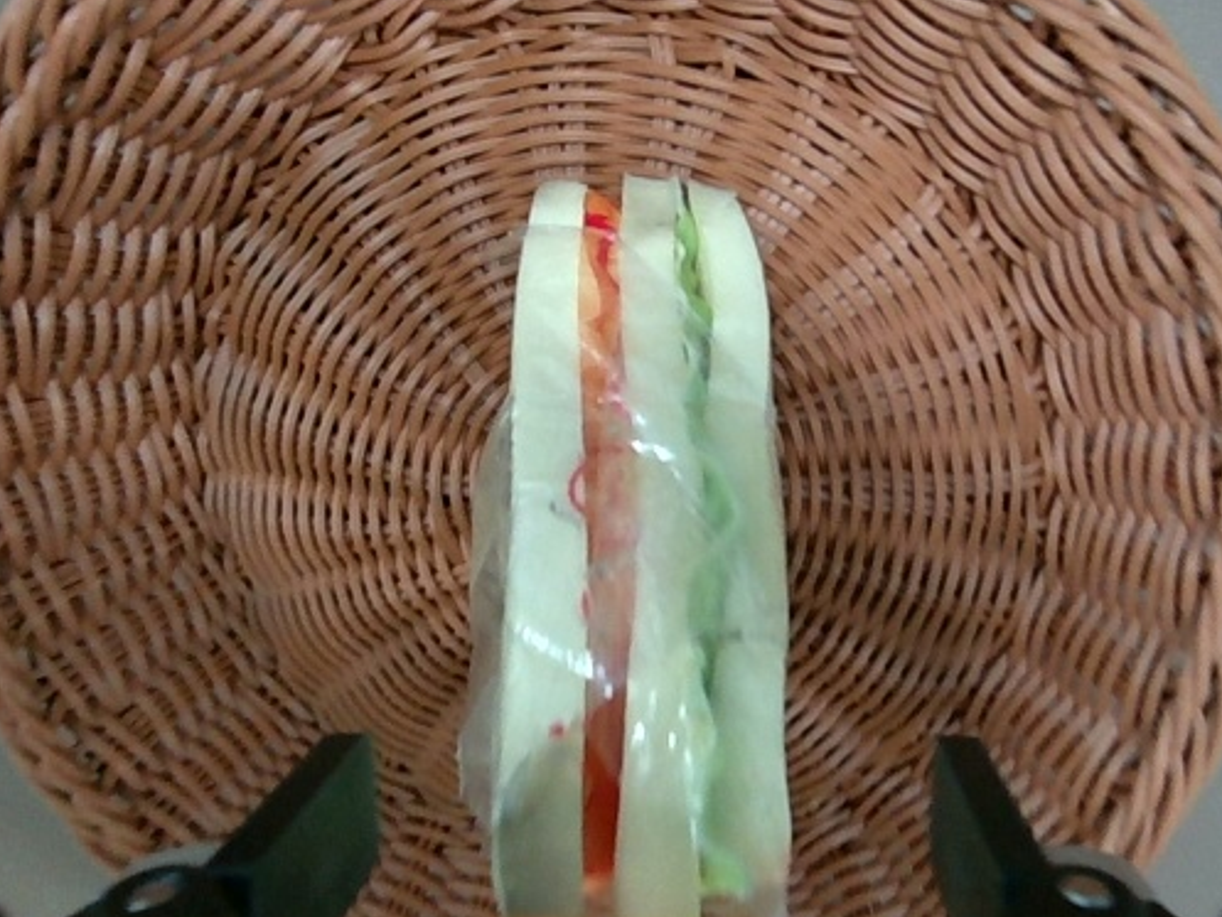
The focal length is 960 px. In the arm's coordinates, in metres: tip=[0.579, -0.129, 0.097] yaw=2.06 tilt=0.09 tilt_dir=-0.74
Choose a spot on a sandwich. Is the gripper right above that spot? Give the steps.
Sandwich: at (633, 578)
Going straight down, the gripper lands at: (661, 750)
Error right in the picture ≈ -0.003 m
Error up in the picture ≈ 0.033 m
Picture right, in the arm's axes = (cos(yaw), sin(yaw)) = (cos(2.06), sin(2.06)) = (-0.470, 0.883)
Picture up, in the arm's axes = (-sin(yaw), cos(yaw)) = (-0.883, -0.470)
Move = error right × picture right + error up × picture up = -0.003 × (-0.470, 0.883) + 0.033 × (-0.883, -0.470) = (-0.028, -0.018) m
Goal = tip + move = (0.579, -0.129) + (-0.028, -0.018) = (0.551, -0.147) m
Length of the move = √((-0.028)² + (-0.018)²) = 0.033 m
Lined up (within 0.02 m)? 0.033 ≥ 0.02, so no
